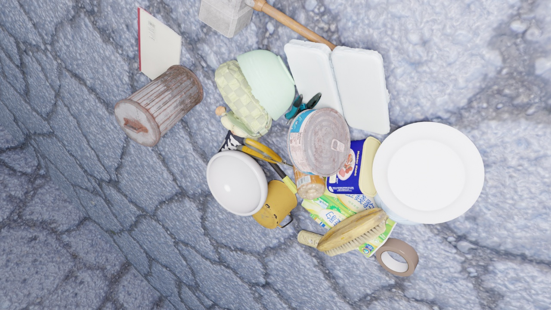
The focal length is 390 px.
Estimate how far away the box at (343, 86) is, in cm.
73.4
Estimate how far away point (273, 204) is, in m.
1.02
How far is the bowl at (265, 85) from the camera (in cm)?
79.9
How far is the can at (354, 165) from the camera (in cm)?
80.2
